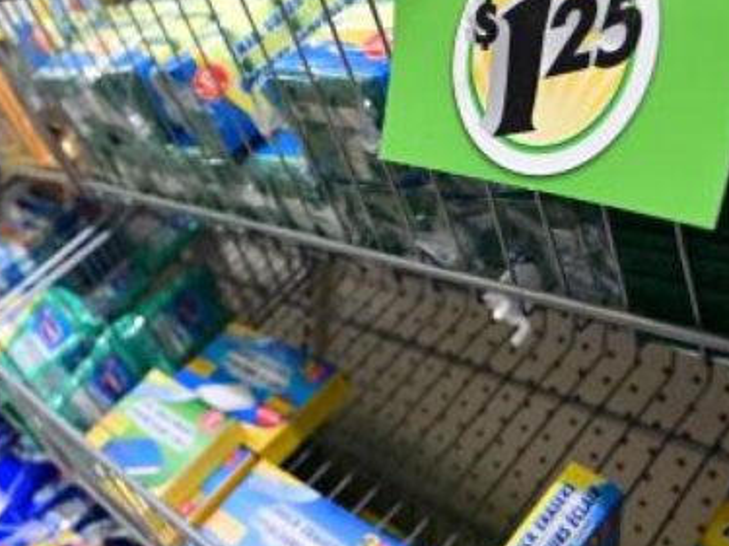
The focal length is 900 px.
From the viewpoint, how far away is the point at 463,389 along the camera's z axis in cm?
129

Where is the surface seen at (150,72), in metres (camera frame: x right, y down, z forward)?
(-0.21, -0.19, 0.86)

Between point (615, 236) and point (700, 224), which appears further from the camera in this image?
point (615, 236)

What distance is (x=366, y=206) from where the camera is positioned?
28.7 inches

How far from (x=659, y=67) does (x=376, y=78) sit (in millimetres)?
231

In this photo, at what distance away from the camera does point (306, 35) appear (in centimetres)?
73

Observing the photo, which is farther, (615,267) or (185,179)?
(185,179)

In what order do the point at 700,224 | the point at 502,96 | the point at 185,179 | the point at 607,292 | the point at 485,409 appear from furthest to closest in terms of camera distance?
the point at 485,409 > the point at 185,179 > the point at 607,292 > the point at 502,96 > the point at 700,224

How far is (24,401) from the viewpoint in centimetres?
105

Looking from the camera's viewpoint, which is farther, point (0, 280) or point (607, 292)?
point (0, 280)

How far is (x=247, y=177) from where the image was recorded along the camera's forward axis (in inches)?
33.3

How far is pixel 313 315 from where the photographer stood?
1.48m

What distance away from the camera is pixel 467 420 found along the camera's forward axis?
49.3 inches

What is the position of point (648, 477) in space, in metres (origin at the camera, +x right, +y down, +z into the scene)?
(0.33, 0.24, 1.10)

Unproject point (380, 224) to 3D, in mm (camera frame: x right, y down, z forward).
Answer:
(9, -39, 741)

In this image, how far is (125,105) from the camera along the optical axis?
930 millimetres

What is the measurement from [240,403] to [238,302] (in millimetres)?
622

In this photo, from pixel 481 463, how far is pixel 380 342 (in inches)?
10.7

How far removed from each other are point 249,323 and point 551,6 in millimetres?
1066

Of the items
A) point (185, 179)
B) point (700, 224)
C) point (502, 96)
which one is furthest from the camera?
point (185, 179)

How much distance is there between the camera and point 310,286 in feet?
4.83

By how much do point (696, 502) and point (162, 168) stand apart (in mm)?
720

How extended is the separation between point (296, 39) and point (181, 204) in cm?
36
